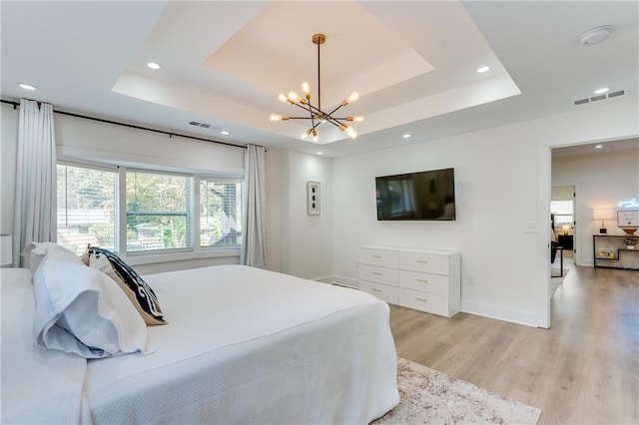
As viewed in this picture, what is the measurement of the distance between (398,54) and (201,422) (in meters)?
3.21

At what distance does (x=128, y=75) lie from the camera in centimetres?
281

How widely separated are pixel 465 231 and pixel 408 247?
85 centimetres

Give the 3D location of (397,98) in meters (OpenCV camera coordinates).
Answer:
(0.91, -1.33, 3.55)

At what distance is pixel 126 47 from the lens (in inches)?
80.8

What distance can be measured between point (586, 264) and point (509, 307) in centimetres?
538

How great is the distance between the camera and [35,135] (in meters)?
2.86

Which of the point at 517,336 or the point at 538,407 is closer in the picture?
the point at 538,407

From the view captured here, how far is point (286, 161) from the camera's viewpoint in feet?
16.4

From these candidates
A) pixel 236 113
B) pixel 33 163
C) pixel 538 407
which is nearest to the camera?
pixel 538 407

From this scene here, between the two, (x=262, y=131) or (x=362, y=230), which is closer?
(x=262, y=131)

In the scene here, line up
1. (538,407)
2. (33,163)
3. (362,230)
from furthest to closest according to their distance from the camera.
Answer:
(362,230) → (33,163) → (538,407)

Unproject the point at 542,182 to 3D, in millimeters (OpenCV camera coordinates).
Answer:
(2532, -346, 3465)

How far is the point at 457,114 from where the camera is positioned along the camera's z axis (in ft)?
11.1

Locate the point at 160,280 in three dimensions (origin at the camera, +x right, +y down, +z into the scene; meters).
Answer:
(-1.29, 0.55, 2.46)

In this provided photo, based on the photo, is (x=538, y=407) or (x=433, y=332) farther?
(x=433, y=332)

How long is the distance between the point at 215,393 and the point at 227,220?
3691 millimetres

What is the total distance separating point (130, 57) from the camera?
2176mm

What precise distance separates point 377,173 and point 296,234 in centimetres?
170

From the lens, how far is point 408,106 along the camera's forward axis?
145 inches

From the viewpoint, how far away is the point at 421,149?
4.55m

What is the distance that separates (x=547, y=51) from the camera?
210 centimetres

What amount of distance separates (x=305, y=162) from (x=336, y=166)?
72 centimetres
